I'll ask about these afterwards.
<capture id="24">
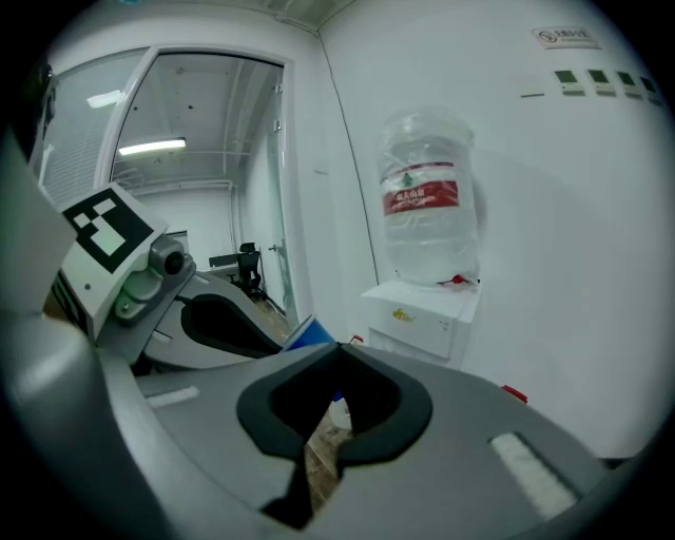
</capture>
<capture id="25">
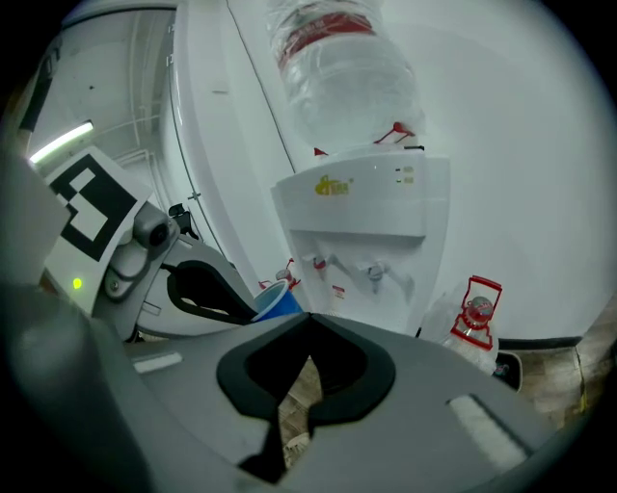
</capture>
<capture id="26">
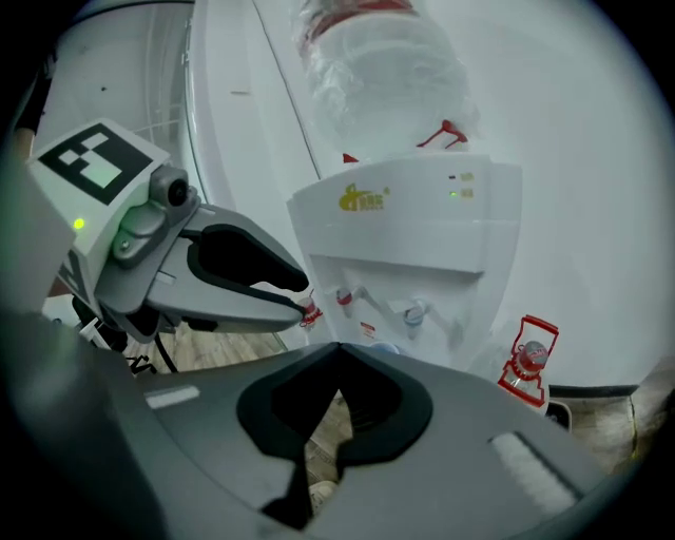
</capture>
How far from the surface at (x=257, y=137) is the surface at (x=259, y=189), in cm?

23.7

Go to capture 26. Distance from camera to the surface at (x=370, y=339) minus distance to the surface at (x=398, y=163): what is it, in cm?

21.6

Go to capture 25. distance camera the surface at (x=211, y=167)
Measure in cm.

53.3

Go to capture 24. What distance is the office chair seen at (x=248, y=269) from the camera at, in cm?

277.6

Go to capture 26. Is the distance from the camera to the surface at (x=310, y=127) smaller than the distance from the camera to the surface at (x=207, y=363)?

yes

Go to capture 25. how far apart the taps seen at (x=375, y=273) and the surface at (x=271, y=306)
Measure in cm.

15.9

